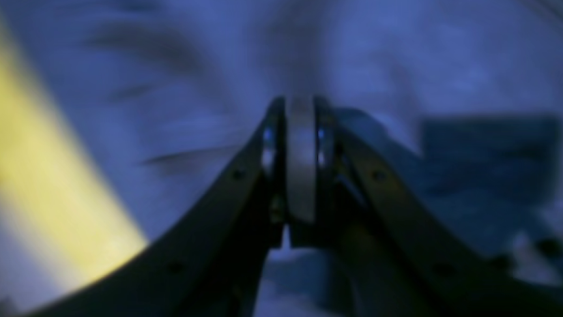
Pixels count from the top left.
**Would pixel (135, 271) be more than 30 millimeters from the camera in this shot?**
yep

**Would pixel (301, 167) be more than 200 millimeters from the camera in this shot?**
nope

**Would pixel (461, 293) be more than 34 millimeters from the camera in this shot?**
yep

